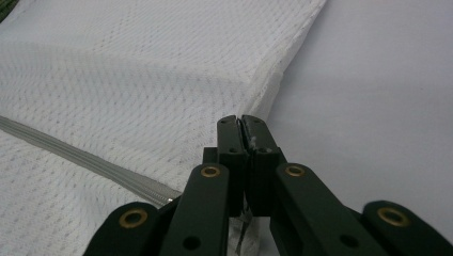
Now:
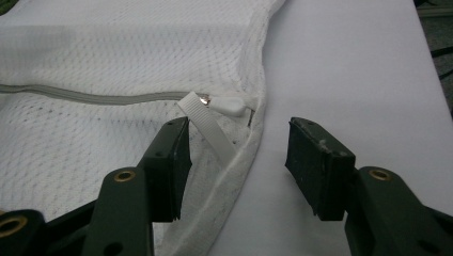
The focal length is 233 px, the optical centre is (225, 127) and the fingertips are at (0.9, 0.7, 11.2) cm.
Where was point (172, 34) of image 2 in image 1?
[163, 78]
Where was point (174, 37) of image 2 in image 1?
[166, 82]
